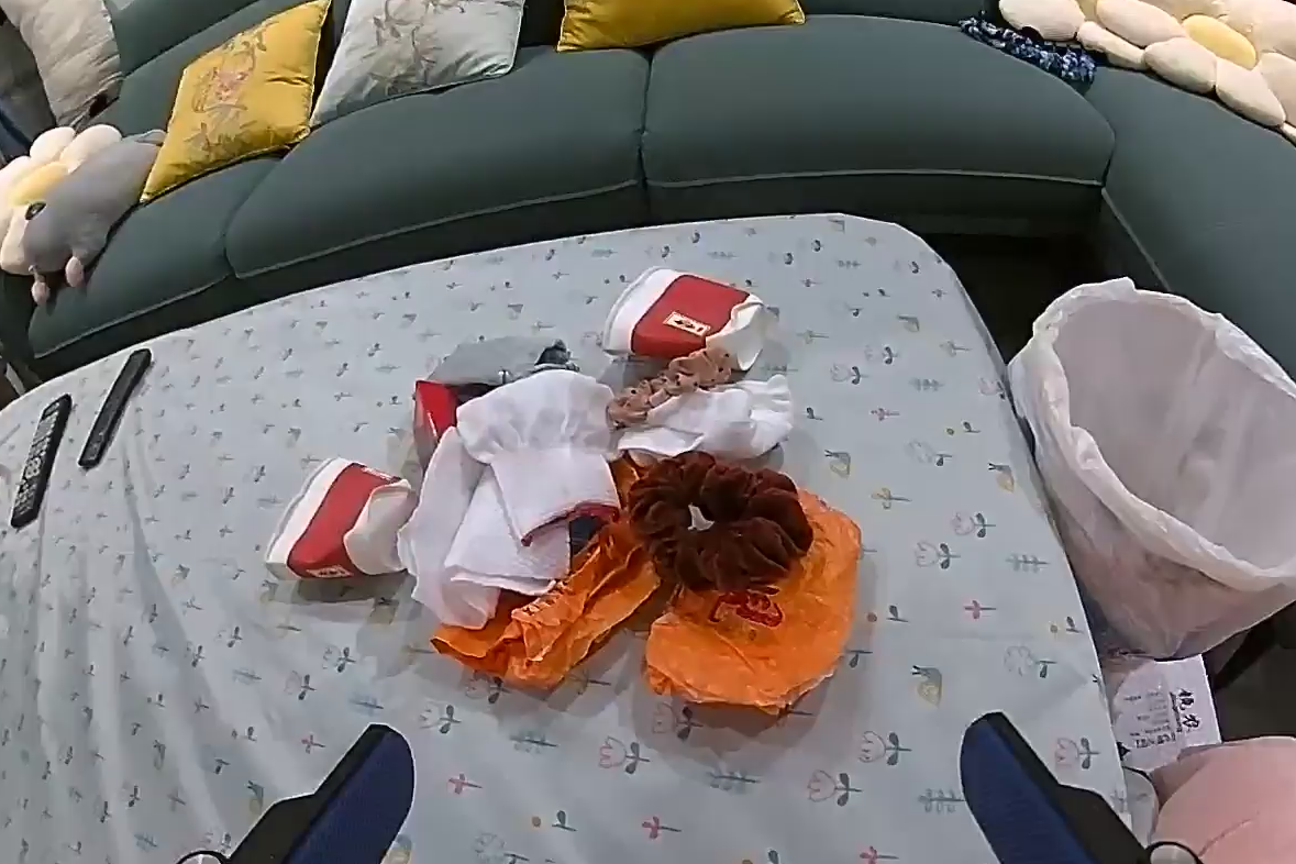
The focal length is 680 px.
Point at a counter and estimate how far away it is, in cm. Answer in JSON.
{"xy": [183, 646], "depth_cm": 35.7}
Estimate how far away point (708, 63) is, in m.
0.860
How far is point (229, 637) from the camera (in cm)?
35.9
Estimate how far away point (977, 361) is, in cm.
41.0
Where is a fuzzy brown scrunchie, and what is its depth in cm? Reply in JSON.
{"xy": [720, 516], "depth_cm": 32.8}
